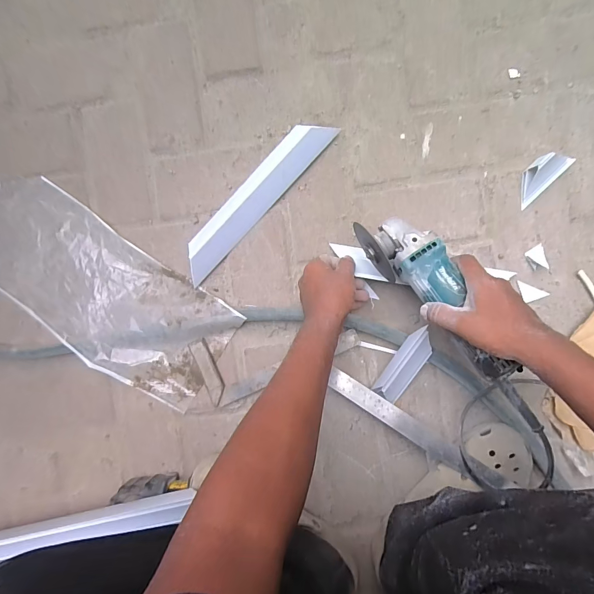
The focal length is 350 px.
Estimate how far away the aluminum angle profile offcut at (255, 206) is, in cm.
54.6
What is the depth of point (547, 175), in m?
0.513
